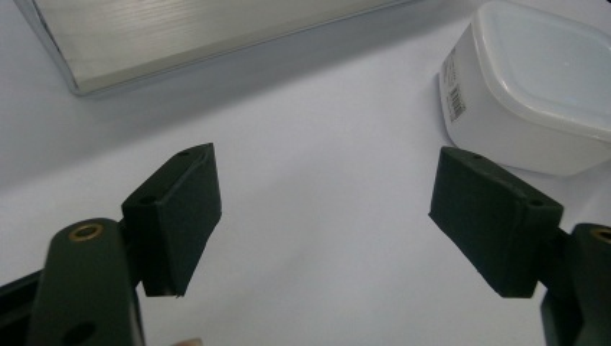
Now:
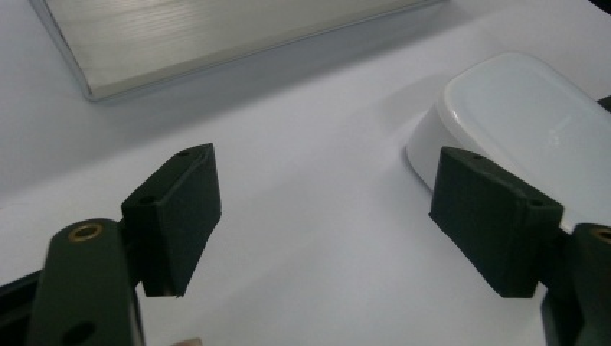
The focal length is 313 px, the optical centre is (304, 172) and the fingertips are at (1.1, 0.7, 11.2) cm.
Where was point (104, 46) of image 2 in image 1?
[91, 36]
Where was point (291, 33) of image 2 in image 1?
[293, 24]
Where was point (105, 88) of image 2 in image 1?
[93, 81]
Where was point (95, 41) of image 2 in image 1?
[82, 30]
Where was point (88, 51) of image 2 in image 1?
[74, 41]
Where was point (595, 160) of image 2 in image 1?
out of view
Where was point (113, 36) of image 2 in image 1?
[101, 26]
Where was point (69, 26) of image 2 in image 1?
[53, 14]
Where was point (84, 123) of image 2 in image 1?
[71, 119]
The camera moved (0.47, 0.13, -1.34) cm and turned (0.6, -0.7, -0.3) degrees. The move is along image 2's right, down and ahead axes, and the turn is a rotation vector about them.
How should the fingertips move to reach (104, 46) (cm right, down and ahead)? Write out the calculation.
Same point in image 1: (91, 36)
Lens distortion: small
Without the rotation = (91, 36) rotated by (-0.6, 0.7, 0.3) degrees = (98, 40)
Shift in x = 98 - 104 = -6 px, too small to triangulate
Depth by eye: about 21.7 cm
Right of the camera = (x - centre x) * depth / focal length = (104 - 304) * 21.7 / 313 = -13.9 cm
Down from the camera = (y - centre y) * depth / focal length = (46 - 172) * 21.7 / 313 = -8.7 cm
Offset = (right, down, depth) - fingertips = (-13.9, -8.7, 21.7) - (1.1, 0.7, 11.2) = (-15.0, -9.4, 10.5) cm
Would the fingertips close on that exact spot? no
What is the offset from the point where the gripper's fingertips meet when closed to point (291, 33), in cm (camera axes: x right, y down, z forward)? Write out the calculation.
Same point in image 1: (293, 24)
Lens distortion: small
Without the rotation = (293, 24) rotated by (-0.6, 0.7, 0.3) degrees = (298, 28)
Shift in x = 298 - 291 = 7 px, too small to triangulate
Depth by eye: about 26.6 cm
Right of the camera = (x - centre x) * depth / focal length = (291 - 304) * 26.6 / 313 = -1.1 cm
Down from the camera = (y - centre y) * depth / focal length = (33 - 172) * 26.6 / 313 = -11.8 cm
Offset = (right, down, depth) - fingertips = (-1.1, -11.8, 26.6) - (1.1, 0.7, 11.2) = (-2.2, -12.5, 15.4) cm
Would the fingertips close on that exact spot? no
